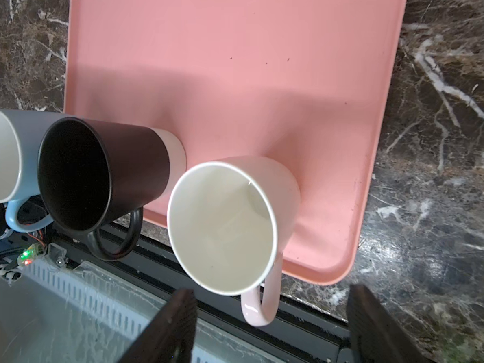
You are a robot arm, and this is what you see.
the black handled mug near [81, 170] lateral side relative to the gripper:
left
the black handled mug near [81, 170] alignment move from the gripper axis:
0.184 meters left, 0.053 meters down
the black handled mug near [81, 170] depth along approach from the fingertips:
0.168 meters
